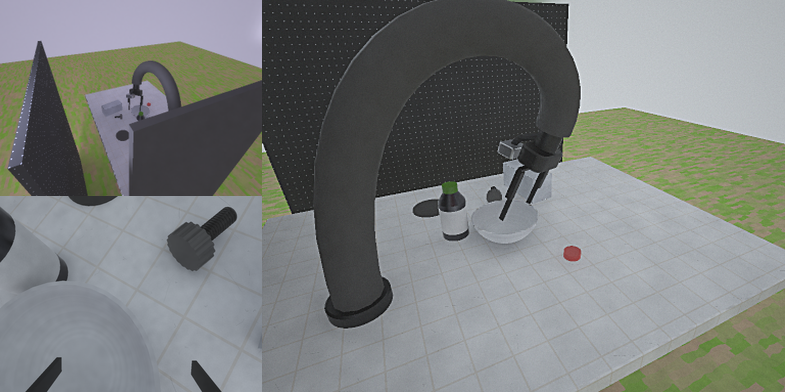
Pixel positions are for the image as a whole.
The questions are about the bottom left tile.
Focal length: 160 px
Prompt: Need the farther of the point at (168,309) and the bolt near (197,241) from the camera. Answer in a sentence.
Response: Seen from the camera, of the point at (168,309) and the bolt near (197,241) the further one is the point at (168,309).

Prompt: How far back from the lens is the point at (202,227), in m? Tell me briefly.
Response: The point at (202,227) sits 0.132 metres from the camera.

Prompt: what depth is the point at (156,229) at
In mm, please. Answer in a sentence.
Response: The range from the camera to the point at (156,229) is 168 millimetres.

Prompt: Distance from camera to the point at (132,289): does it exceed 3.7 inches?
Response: Yes.

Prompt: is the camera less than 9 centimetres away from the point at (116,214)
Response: No.

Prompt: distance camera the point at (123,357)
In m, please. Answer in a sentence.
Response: Seen from the camera, the point at (123,357) lies at a depth of 0.131 metres.

